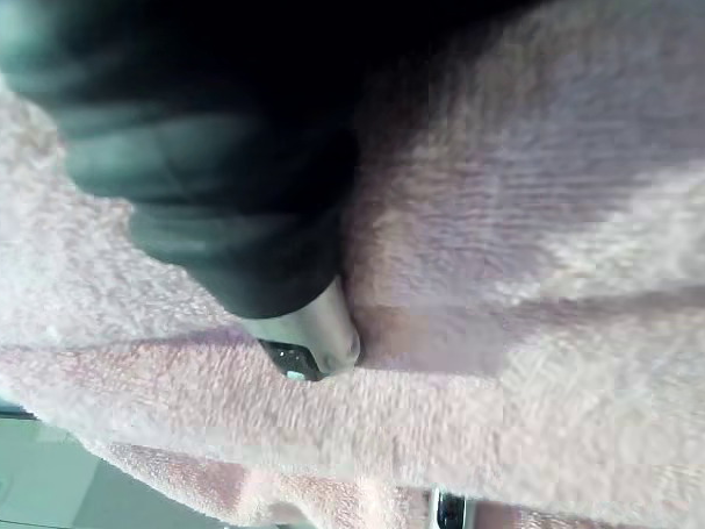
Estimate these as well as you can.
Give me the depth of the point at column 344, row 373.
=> 92 mm
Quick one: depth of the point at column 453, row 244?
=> 73 mm
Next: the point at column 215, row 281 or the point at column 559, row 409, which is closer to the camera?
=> the point at column 215, row 281
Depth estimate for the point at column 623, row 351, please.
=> 82 mm
